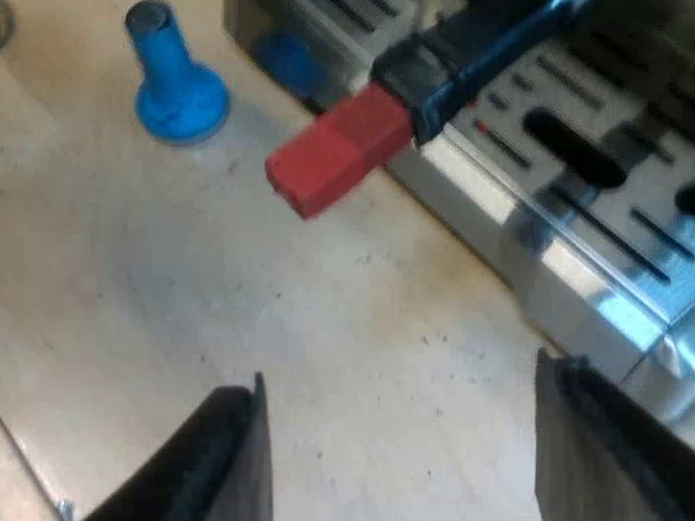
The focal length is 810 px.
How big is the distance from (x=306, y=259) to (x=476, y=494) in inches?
5.66

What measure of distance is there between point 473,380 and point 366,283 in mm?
73

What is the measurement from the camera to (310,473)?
1.199ft

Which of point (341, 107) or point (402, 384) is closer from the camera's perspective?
point (341, 107)

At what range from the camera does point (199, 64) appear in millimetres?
459

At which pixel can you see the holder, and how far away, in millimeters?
(477, 32), 276 millimeters

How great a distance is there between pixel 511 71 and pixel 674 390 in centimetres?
16.8

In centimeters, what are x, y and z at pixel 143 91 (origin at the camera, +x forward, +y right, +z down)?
(44.9, -11.0, -9.1)

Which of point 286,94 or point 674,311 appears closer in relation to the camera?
point 674,311

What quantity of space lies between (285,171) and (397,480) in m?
0.17

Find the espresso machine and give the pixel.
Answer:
(638, 230)

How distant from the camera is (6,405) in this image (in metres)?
0.39

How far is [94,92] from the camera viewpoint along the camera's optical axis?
1.587 ft

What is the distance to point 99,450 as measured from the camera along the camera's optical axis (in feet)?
1.24

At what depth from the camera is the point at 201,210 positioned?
0.44 meters

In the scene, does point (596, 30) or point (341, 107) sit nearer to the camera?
point (341, 107)

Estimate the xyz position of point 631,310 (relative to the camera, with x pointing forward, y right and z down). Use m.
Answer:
(0.331, 0.116, 0.021)

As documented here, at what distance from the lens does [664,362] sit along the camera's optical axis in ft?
1.07

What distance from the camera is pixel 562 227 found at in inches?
13.86
